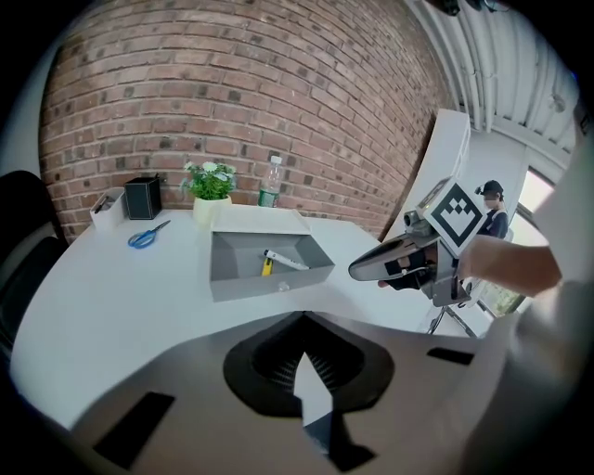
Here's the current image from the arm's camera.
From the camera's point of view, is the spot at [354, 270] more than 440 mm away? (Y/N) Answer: N
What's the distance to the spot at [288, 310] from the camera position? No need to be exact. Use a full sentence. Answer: From the lens, the spot at [288, 310] is about 236 mm away.
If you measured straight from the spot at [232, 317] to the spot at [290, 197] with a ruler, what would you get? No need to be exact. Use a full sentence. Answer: The real-world distance between the spot at [232, 317] and the spot at [290, 197] is approximately 532 mm.
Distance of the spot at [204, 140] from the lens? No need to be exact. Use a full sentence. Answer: The depth of the spot at [204, 140] is 350 mm.
